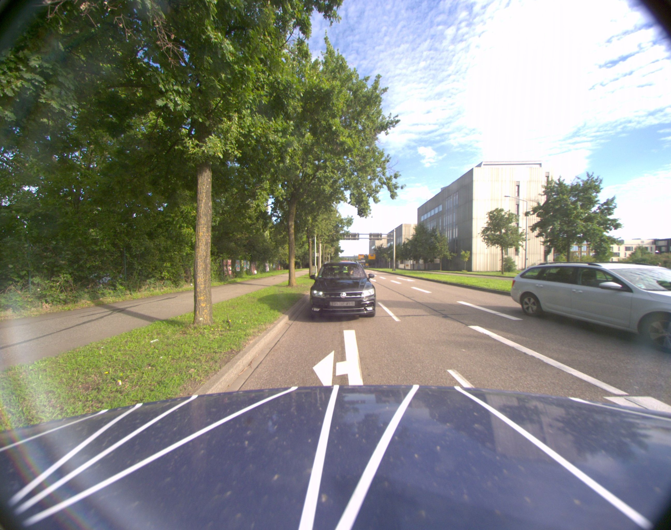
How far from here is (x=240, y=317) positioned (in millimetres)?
7044

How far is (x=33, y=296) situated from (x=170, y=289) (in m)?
5.02

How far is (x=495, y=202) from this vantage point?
2076 inches

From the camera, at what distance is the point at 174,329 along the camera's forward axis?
560 cm

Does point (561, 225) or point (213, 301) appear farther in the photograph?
point (561, 225)

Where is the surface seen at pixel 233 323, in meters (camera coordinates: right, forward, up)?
(-2.66, 6.09, -1.43)

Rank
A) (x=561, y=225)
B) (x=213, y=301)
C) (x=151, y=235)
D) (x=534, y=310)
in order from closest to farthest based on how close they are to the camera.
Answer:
(x=534, y=310), (x=213, y=301), (x=151, y=235), (x=561, y=225)

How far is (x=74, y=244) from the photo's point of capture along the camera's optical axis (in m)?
7.64

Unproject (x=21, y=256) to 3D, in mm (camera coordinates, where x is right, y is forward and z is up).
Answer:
(-9474, 7081, 349)

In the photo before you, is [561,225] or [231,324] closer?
[231,324]

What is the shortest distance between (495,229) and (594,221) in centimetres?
1209

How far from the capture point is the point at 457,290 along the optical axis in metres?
13.9

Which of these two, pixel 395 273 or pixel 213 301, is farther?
pixel 395 273

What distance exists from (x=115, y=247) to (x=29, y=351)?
544 centimetres

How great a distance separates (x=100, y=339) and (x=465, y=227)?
209 feet

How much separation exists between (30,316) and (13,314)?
30 centimetres

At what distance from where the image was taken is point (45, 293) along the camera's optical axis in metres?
6.27

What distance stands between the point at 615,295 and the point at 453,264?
6304 centimetres

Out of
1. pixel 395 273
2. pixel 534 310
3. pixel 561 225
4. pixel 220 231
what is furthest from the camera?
pixel 395 273

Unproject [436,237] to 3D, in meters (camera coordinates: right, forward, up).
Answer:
(23.09, 54.42, 6.96)

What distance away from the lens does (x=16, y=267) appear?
591 centimetres

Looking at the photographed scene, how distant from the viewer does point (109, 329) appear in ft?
18.2

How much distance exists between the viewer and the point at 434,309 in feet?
27.6
